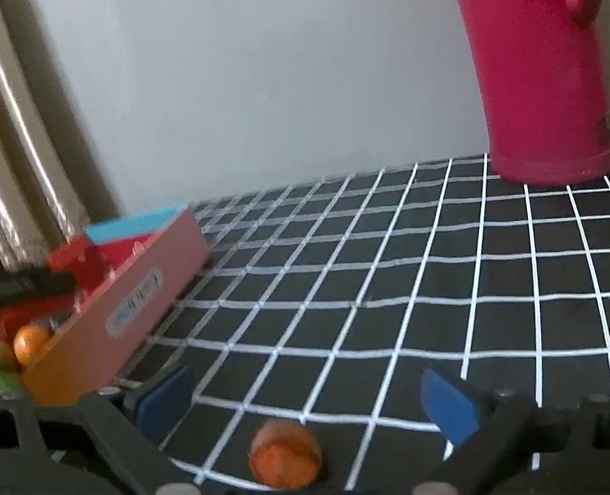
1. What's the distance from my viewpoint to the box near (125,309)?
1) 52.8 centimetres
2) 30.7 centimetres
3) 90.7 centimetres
2
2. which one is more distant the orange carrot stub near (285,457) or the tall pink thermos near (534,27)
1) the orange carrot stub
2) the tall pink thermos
2
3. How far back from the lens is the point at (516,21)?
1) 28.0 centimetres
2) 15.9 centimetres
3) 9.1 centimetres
1
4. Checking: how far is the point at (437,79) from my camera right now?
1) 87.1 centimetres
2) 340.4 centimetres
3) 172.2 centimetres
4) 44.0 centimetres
4
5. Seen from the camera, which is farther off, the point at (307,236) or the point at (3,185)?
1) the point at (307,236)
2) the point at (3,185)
2
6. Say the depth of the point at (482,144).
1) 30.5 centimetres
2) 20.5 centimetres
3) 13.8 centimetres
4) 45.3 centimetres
4
